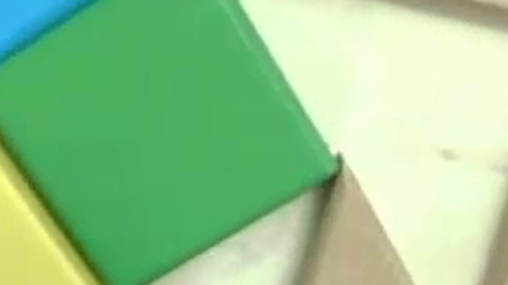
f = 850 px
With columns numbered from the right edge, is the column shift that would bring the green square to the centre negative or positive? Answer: Negative
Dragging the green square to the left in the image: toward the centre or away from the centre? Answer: Away from the centre
